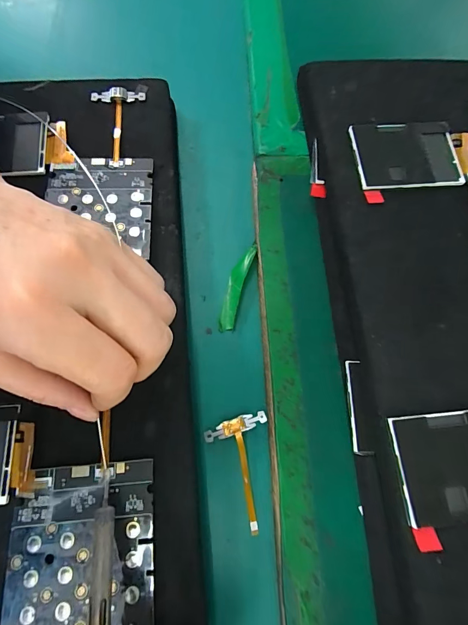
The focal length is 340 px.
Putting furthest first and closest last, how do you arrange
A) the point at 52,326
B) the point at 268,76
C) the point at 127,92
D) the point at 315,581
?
the point at 268,76 → the point at 127,92 → the point at 315,581 → the point at 52,326

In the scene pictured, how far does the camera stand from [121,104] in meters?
0.217

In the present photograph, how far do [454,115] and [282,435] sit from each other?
222 mm

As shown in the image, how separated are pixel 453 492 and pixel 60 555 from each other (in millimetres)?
170

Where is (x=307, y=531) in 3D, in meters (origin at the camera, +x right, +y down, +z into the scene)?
(0.035, 0.103, 0.167)

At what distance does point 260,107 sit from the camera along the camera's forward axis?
0.234 m

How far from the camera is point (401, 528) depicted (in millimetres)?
151

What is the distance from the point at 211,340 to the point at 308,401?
0.066 meters

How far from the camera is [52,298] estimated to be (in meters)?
0.108

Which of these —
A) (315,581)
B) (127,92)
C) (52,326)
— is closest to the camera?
(52,326)

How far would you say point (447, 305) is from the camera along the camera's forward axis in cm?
17.7

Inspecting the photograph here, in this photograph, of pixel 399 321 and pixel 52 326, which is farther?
pixel 399 321

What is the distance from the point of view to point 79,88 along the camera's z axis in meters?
0.219

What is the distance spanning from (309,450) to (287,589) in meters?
0.059

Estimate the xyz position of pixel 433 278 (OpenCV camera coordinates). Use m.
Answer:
(0.106, -0.018, 0.180)

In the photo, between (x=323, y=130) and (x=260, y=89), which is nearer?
(x=323, y=130)

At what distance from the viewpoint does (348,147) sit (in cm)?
19.6

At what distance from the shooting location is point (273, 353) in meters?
0.188

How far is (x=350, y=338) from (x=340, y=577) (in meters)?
0.110

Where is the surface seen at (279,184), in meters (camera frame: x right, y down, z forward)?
(0.029, -0.084, 0.215)

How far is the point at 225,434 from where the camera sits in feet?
0.617

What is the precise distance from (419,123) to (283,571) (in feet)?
0.829
